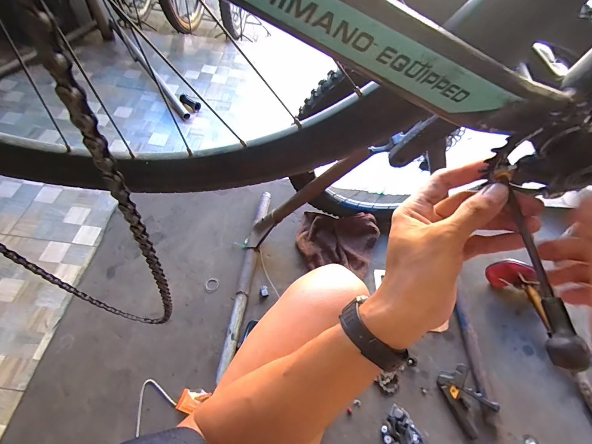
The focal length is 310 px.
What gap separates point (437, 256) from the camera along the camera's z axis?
0.782 ft

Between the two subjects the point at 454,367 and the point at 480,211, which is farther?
the point at 454,367

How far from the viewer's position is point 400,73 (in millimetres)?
151

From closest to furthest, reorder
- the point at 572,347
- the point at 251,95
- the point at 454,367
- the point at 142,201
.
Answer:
the point at 572,347, the point at 454,367, the point at 142,201, the point at 251,95

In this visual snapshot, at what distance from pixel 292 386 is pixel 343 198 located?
771 mm

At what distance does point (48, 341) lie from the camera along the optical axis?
79.8 cm

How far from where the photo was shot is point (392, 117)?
0.25 meters

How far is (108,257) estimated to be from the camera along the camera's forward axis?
3.099ft

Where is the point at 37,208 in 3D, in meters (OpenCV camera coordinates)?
(-0.840, -0.043, 0.992)

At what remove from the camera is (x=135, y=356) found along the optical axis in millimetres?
814

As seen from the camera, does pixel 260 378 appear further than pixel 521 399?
No

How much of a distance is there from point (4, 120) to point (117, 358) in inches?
39.06

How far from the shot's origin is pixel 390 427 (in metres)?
0.76

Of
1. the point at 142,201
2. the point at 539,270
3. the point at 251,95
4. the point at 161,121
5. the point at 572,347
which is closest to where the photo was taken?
the point at 572,347

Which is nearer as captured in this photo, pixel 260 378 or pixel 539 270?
pixel 539 270

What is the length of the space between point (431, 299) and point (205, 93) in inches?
58.61

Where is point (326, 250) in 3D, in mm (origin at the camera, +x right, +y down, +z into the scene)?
(101, 97, 1018)

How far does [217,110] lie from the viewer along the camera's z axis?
1.44 meters

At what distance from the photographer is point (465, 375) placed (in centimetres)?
83.4

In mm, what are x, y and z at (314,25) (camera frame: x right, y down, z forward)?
(7, -80, 124)

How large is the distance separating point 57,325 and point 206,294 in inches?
15.18

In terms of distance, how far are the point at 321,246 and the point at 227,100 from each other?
0.95 metres

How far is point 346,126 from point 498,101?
0.11 metres
